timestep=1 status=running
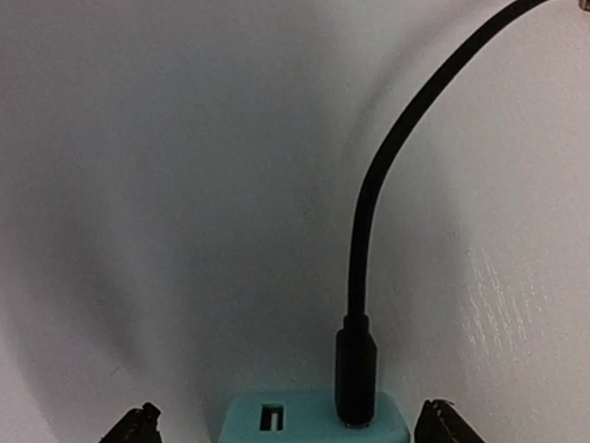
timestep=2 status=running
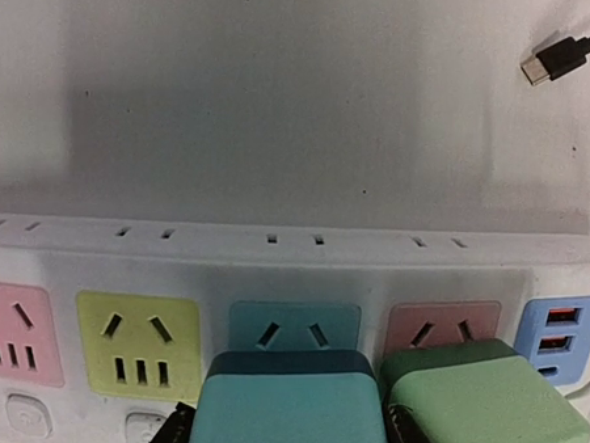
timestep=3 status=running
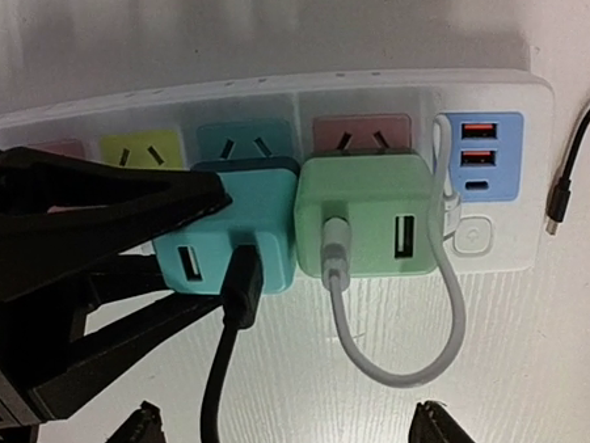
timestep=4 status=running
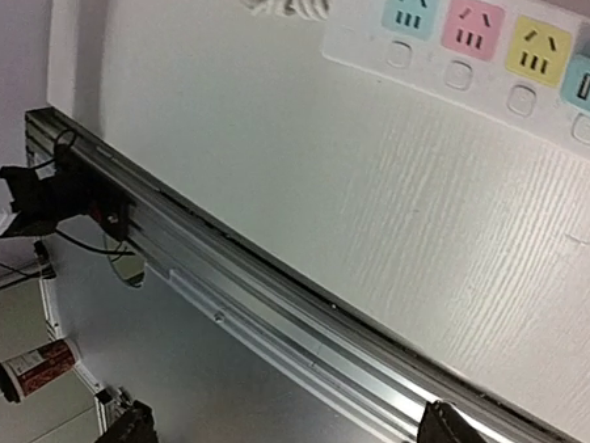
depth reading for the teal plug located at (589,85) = 17 centimetres.
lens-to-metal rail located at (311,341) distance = 42 centimetres.
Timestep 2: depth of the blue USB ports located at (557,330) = 12 centimetres.
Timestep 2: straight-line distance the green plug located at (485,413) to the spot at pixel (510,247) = 6 centimetres.
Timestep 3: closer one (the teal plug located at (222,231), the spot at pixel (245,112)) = The teal plug located at (222,231).
